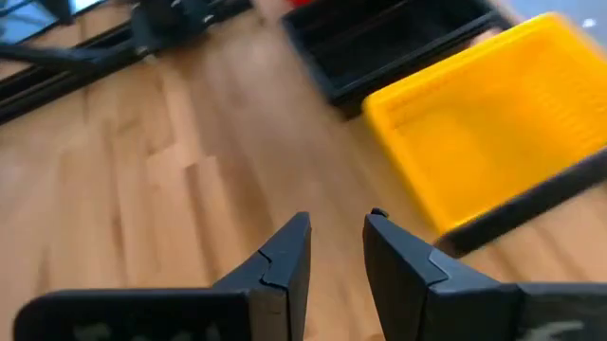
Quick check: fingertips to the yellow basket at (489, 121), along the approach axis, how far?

Moving straight along its axis, the tool tip reaches the level of the yellow basket at (489, 121) after 7.7 inches.

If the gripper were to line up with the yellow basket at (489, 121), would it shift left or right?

Measured against the claw, the yellow basket at (489, 121) lies right.

